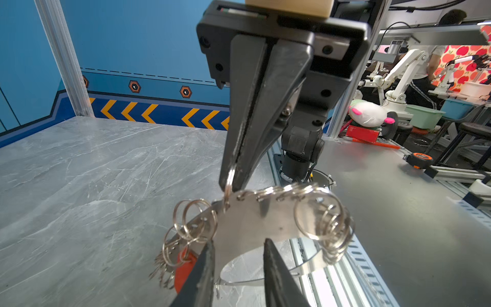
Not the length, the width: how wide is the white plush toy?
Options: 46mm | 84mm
84mm
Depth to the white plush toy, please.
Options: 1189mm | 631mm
631mm
